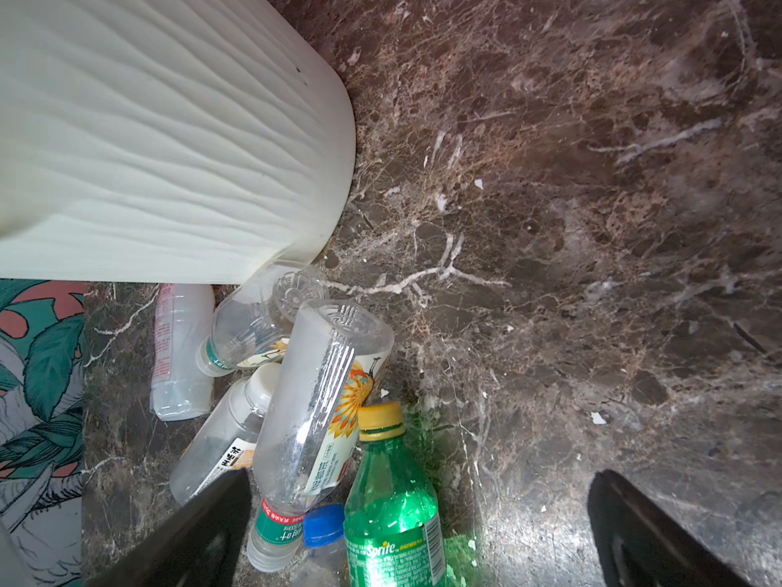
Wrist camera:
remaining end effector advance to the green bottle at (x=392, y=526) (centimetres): 5.8
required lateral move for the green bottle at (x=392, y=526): left
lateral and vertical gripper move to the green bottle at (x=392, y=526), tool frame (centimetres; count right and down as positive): [-1.5, 11.5]
